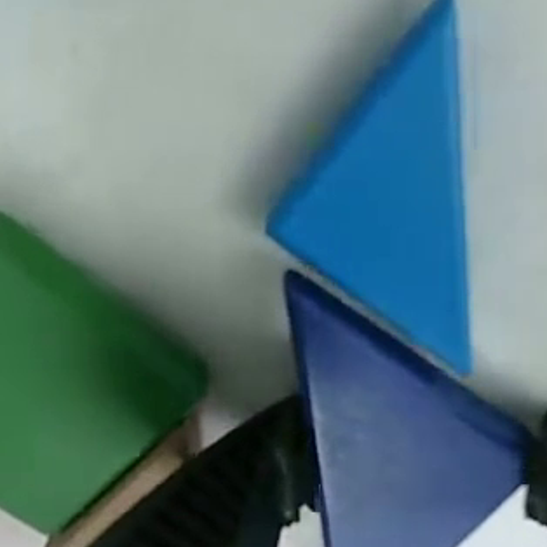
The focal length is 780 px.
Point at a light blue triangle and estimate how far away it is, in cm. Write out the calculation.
Pixel: (387, 197)
Edges: (283, 189), (464, 183)
Apparent size = sqrt((464 - 283)^2 + (189 - 183)^2) = 181 px
True size ≈ 2.3 cm
Distance from the camera = focal length * true size / apparent size = 780 * 2.3 / 181 = 9.9 cm
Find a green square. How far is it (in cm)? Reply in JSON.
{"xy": [16, 370], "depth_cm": 10.4}
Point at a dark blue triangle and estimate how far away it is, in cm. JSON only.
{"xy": [406, 485], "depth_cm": 11.8}
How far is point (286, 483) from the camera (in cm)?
11.6
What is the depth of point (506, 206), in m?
0.107
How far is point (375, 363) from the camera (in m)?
0.109
